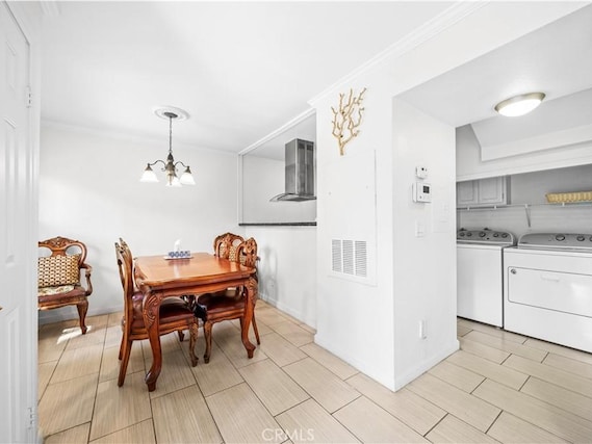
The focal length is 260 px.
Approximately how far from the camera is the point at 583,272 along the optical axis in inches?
86.3

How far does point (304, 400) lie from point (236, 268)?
3.60 ft

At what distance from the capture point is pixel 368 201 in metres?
1.93

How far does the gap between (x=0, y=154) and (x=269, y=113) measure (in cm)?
224

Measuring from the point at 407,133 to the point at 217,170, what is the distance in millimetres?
3115

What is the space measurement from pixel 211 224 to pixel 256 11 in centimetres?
313

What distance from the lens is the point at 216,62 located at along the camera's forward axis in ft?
6.33

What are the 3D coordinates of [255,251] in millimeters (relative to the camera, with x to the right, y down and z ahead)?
(-383, 277, 2467)

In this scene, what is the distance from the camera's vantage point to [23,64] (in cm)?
118

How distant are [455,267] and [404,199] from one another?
965 mm

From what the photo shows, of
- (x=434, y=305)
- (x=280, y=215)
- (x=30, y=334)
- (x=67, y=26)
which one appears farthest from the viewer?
(x=280, y=215)

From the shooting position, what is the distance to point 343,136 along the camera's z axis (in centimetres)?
215

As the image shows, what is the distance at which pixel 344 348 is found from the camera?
84.9 inches

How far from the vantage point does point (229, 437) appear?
4.57 feet

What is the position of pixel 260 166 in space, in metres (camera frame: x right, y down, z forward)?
(-0.63, -1.00, 4.70)

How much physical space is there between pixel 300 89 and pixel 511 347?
3.00 metres

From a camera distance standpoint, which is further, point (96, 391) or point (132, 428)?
point (96, 391)

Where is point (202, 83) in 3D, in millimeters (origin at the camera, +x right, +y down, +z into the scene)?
(-797, -1180, 2222)

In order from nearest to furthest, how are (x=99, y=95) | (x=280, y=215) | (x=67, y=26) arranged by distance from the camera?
(x=67, y=26), (x=99, y=95), (x=280, y=215)

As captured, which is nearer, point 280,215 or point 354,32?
point 354,32

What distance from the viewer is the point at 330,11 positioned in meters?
1.46

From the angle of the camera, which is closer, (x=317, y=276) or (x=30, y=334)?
(x=30, y=334)

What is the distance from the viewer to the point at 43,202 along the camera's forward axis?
3.00 meters
